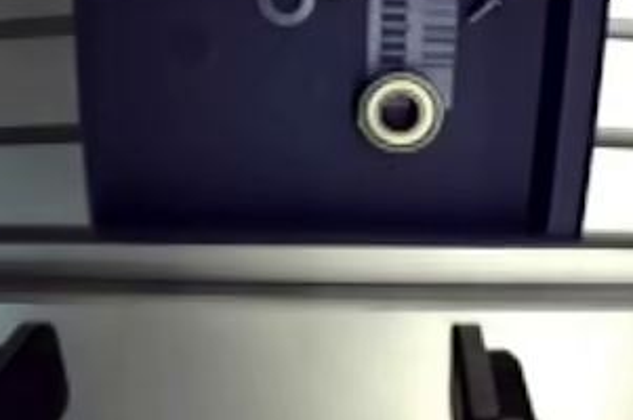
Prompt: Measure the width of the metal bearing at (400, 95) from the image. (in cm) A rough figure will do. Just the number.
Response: 3

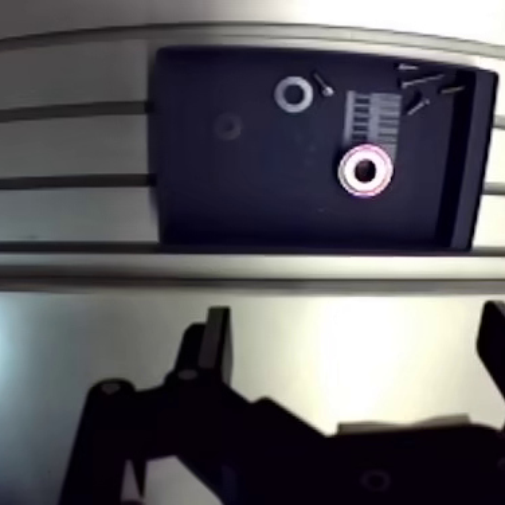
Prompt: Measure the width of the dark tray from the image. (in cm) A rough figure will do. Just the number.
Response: 13

